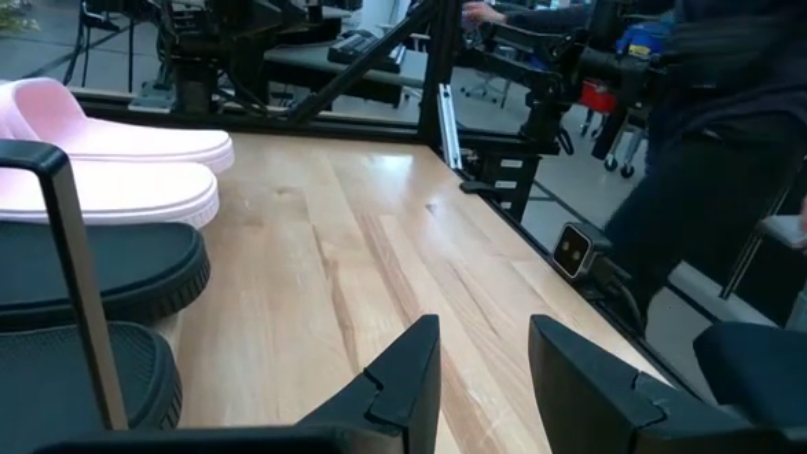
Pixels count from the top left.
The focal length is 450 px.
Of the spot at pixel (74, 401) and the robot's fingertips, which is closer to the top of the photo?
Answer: the robot's fingertips
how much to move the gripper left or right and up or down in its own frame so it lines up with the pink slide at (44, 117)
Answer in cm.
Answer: left: 33.3 / up: 3.6
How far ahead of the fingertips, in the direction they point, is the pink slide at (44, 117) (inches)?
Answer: 10.7
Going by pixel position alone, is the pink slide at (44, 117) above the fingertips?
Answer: yes
